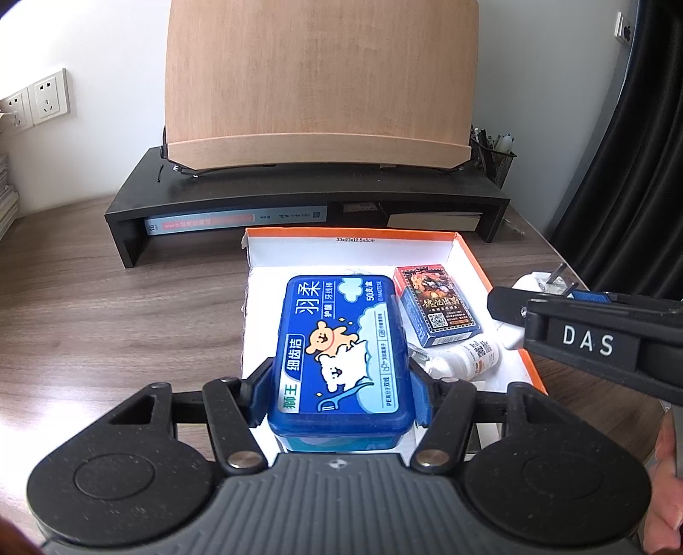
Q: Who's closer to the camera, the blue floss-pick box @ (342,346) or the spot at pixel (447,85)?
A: That would be the blue floss-pick box @ (342,346).
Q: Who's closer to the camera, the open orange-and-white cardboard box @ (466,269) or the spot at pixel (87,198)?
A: That would be the open orange-and-white cardboard box @ (466,269).
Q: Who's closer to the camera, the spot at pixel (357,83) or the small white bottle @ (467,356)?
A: That would be the small white bottle @ (467,356).
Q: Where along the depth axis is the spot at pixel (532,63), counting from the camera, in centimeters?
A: Its depth is about 41 cm.
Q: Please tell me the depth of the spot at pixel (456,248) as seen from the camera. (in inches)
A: It's 13 in away.
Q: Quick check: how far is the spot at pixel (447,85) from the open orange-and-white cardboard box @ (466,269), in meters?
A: About 0.24 m.
